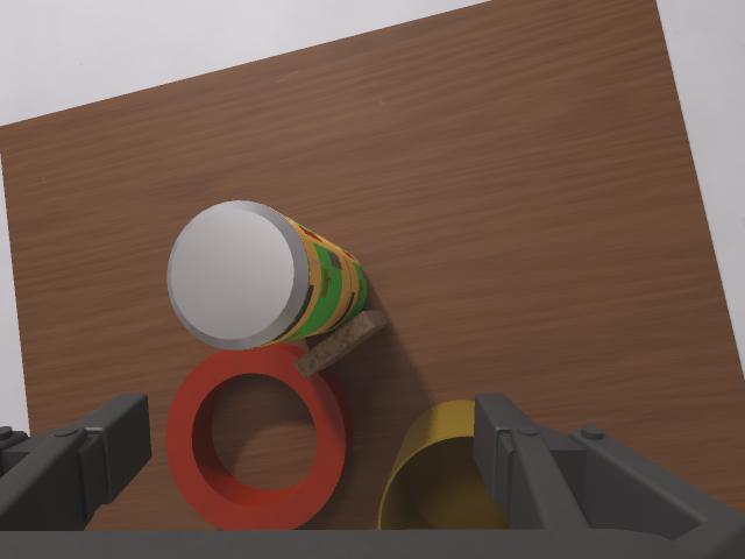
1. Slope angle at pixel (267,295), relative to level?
0°
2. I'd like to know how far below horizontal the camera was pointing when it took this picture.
81°
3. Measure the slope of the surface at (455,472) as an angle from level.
0°
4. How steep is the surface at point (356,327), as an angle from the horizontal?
0°
